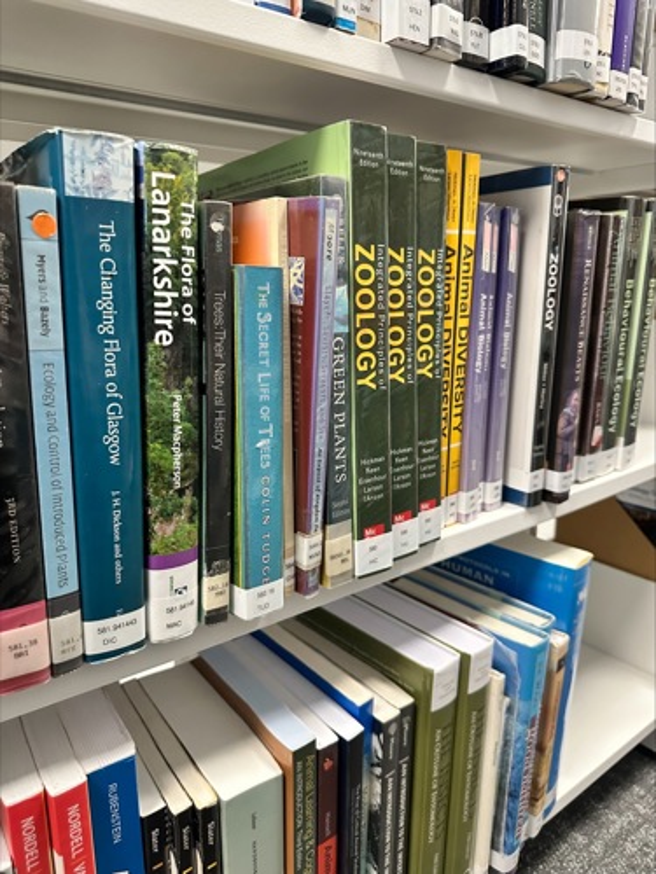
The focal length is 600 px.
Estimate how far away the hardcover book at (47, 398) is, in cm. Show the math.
Opposite edges: (35, 187), (69, 669)
Real size ≈ 28.5 cm
Apparent size = √((69 - 35)² + (669 - 187)²) = 483 px
Distance from the camera = focal length × real size / apparent size = 600 × 28.5 / 483 = 35.4 cm
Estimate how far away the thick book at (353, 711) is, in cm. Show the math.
Opposite edges: (258, 631), (364, 873)
Real size ≈ 25.7 cm
Apparent size = √((364 - 258)² + (873 - 631)²) = 264 px
Distance from the camera = focal length × real size / apparent size = 600 × 25.7 / 264 = 58.4 cm
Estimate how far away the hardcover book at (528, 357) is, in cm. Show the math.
Opposite edges: (526, 168), (526, 506)
Real size ≈ 35.4 cm
Apparent size = 506 - 168 = 338 px
Distance from the camera = focal length × real size / apparent size = 600 × 35.4 / 338 = 62.8 cm
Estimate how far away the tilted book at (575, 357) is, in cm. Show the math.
Opposite edges: (585, 209), (559, 503)
Real size ≈ 32.4 cm
Apparent size = √((585 - 559)² + (503 - 209)²) = 295 px
Distance from the camera = focal length × real size / apparent size = 600 × 32.4 / 295 = 65.9 cm
